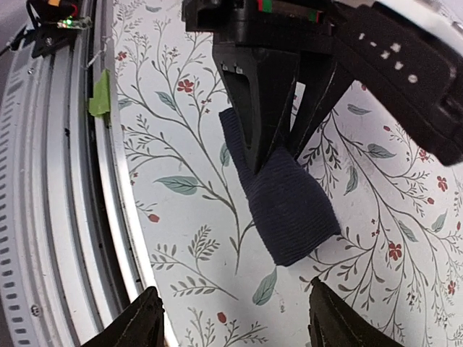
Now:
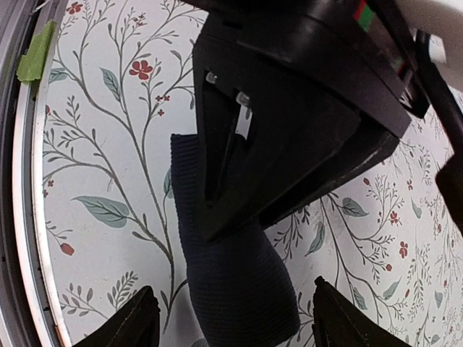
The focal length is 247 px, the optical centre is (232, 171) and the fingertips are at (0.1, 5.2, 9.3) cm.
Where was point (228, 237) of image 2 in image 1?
[266, 163]
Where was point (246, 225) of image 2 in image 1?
[274, 150]
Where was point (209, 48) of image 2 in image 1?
[216, 51]
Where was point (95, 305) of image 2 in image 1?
[179, 258]
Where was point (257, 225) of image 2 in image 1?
[284, 151]
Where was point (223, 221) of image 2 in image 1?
[256, 149]
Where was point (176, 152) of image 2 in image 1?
[224, 122]
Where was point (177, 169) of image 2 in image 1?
[227, 133]
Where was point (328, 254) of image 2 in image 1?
[365, 192]
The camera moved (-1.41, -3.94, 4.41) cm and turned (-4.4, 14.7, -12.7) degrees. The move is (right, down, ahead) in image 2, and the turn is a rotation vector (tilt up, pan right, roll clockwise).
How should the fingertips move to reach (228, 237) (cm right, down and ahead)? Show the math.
Same point in image 1: (266, 163)
Lens distortion: small
Without the rotation = (266, 163) rotated by (4.4, -14.7, 12.7) degrees = (206, 145)
Disparity in y = 145 - 237 = -92 px
Pixels from centre = 145 - 171 = -26 px
Depth = (focal length · move down - pixels from centre · move ahead) / disparity = (247 · (-3.94) - (-26) · 4.41) / (-92) = (-973.18 - (-114.66)) / (-92) = -858.52 / (-92) = 9.3 cm
Right of the camera = (x - centre x) · depth / focal length = (228 - 232) · 9.3 / 247 = -0.2 cm
Down from the camera = (y - centre y) · depth / focal length = (237 - 171) · 9.3 / 247 = 2.5 cm
Offset = (right, down, depth) - fingertips = (-0.2, 2.5, 9.3) - (0.1, 5.2, 9.3) = (-0.3, -2.7, 0.0) cm
Between the fingers? no
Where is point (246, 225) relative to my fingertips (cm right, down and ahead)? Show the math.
Same point in image 1: (274, 150)
Lens distortion: small
Without the rotation = (274, 150) rotated by (4.4, -14.7, 12.7) degrees = (216, 134)
Disparity in y = 134 - 225 = -91 px
Pixels from centre = 134 - 171 = -37 px
Depth = (focal length · move down - pixels from centre · move ahead) / disparity = (247 · (-3.94) - (-37) · 4.41) / (-91) = (-973.18 - (-163.17)) / (-91) = -810.01 / (-91) = 8.9 cm
Right of the camera = (x - centre x) · depth / focal length = (246 - 232) · 8.9 / 247 = 0.5 cm
Down from the camera = (y - centre y) · depth / focal length = (225 - 171) · 8.9 / 247 = 1.9 cm
Offset = (right, down, depth) - fingertips = (0.5, 1.9, 8.9) - (0.1, 5.2, 9.3) = (0.4, -3.3, -0.4) cm
Between the fingers? no
